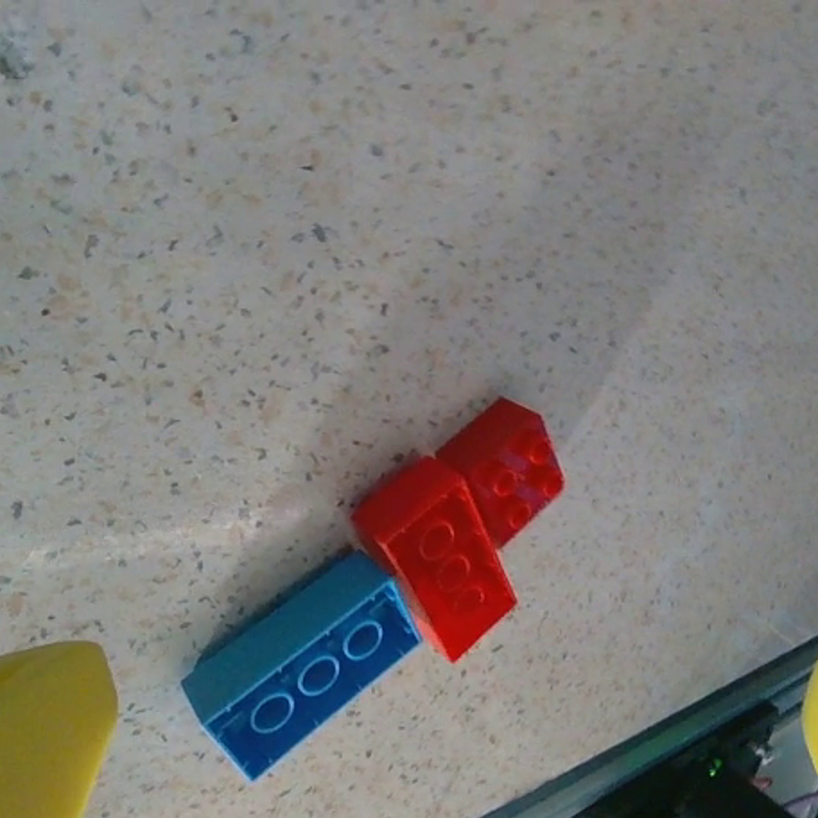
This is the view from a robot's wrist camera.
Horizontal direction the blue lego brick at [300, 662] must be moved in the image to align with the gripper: right.
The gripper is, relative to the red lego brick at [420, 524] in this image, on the right.
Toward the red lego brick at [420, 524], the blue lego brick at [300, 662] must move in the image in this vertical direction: up.
